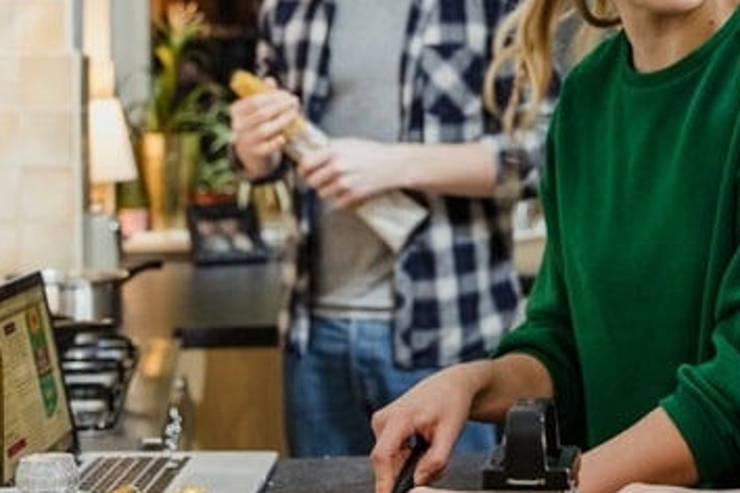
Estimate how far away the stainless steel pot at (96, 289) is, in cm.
320.5
